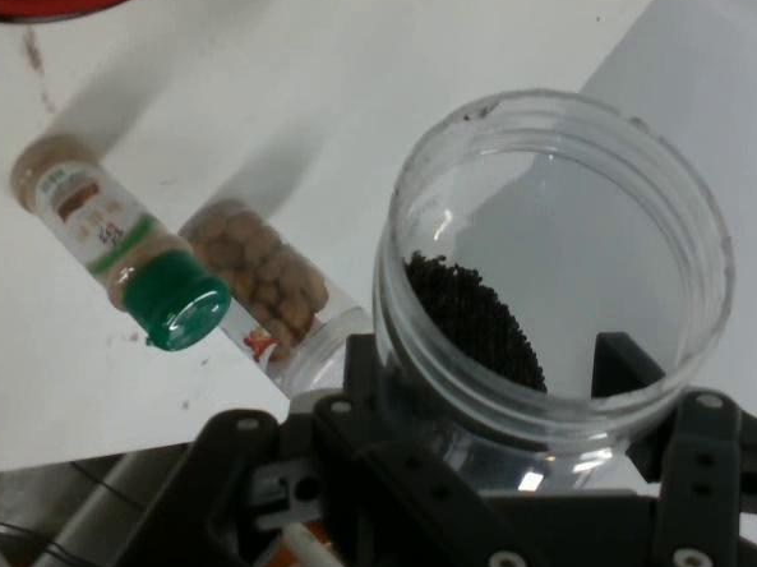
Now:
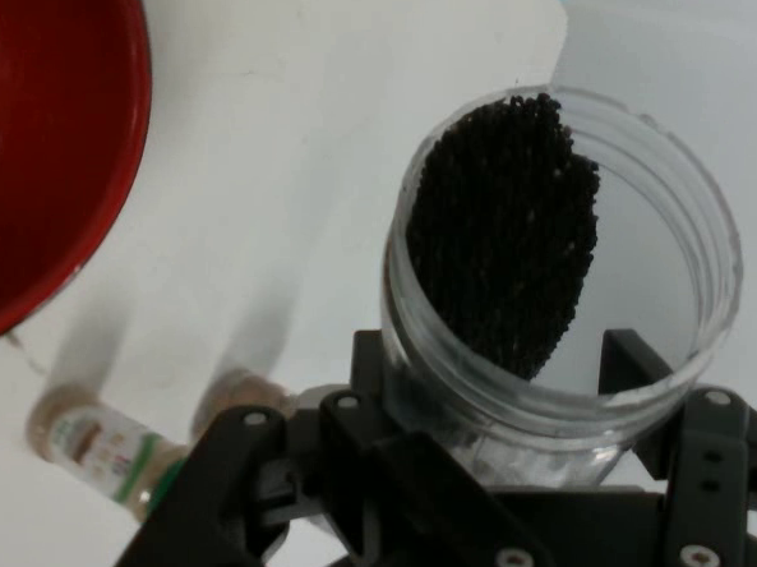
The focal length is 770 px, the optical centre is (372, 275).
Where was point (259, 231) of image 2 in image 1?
[311, 61]
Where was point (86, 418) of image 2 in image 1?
[85, 174]
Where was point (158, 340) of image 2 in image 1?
[176, 132]
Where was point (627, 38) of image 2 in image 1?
[703, 29]
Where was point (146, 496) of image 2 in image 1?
[128, 274]
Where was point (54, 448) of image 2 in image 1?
[40, 196]
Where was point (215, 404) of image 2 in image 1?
[206, 225]
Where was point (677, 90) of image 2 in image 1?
[732, 97]
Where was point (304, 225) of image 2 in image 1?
[354, 75]
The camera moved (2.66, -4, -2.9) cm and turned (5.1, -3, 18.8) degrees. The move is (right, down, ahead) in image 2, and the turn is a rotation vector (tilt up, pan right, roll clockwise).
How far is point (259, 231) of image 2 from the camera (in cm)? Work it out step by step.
In image 1: (311, 61)
Lens distortion: small
Corrected for the turn = (311, 61) rotated by (-5.1, 3, -18.8) degrees = (298, 157)
Parallax in y = 157 − 231 = -74 px
Pixels from centre = 157 − 275 = -118 px
Depth = (focal length × move down − pixels from centre × move ahead) ÷ parallax = (770 × (-4) − (-118) × (-2.9)) ÷ (-74) = (-3080 − 342.2) ÷ (-74) = -3422.2 ÷ (-74) = 46.2 cm
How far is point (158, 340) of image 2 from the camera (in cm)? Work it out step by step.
In image 1: (176, 132)
Lens distortion: small
Corrected for the turn = (176, 132) rotated by (-5.1, 3, -18.8) degrees = (196, 265)
Parallax in y = 265 − 340 = -75 px
Pixels from centre = 265 − 275 = -10 px
Depth = (focal length × move down − pixels from centre × move ahead) ÷ parallax = (770 × (-4) − (-10) × (-2.9)) ÷ (-75) = (-3080 − 29) ÷ (-75) = -3109 ÷ (-75) = 41.5 cm
